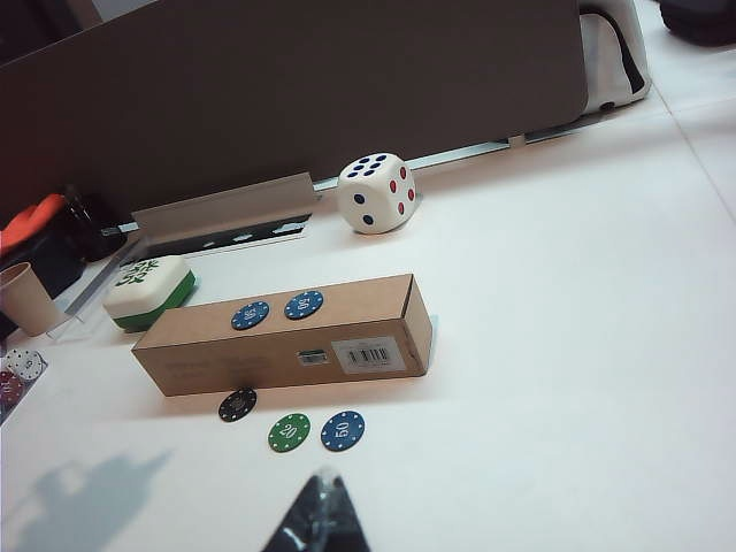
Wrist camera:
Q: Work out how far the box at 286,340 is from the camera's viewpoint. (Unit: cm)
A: Approximately 47.5 centimetres
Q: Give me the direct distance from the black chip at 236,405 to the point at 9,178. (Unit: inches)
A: Approximately 32.0 inches
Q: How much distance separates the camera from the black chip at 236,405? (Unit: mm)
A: Approximately 511 millimetres
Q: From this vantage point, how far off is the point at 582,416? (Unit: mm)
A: Approximately 378 millimetres
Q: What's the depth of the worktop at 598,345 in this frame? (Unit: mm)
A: Approximately 426 millimetres
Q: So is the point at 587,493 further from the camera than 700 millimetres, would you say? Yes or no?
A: No
